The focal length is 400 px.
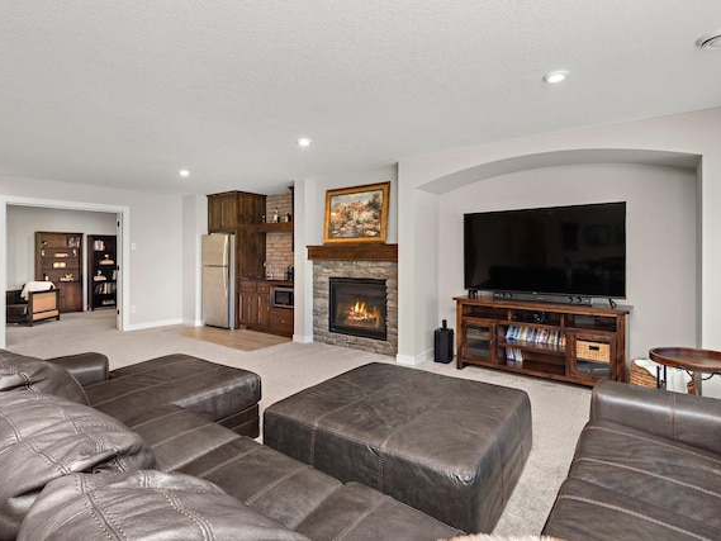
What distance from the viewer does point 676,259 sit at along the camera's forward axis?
11.6 ft

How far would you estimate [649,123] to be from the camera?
3139 millimetres

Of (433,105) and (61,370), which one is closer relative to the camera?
(61,370)

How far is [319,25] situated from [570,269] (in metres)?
3.15

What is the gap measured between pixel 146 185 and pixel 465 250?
486 cm

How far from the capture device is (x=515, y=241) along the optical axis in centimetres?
416

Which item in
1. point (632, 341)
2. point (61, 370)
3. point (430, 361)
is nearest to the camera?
point (61, 370)

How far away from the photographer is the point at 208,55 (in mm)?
2158

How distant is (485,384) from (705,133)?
99.8 inches

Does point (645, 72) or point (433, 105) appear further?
point (433, 105)

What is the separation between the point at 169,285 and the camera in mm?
7065

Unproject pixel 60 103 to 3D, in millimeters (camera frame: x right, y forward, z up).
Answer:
(-2149, 2822, 1196)

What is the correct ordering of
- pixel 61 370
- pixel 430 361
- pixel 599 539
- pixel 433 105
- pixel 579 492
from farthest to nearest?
1. pixel 430 361
2. pixel 433 105
3. pixel 61 370
4. pixel 579 492
5. pixel 599 539

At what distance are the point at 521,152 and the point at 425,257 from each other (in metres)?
1.54

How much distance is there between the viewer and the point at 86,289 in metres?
9.19

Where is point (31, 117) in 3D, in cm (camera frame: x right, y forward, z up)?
(-258, 309, 120)

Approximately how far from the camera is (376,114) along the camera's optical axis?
3071 millimetres

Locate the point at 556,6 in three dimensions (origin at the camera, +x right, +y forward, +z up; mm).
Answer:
(877, 1772, 1176)

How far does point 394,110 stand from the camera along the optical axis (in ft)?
9.83

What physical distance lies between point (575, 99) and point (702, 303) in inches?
70.8

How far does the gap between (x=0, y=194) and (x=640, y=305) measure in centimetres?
766

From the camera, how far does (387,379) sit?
2.49 m

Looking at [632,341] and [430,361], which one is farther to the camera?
[430,361]
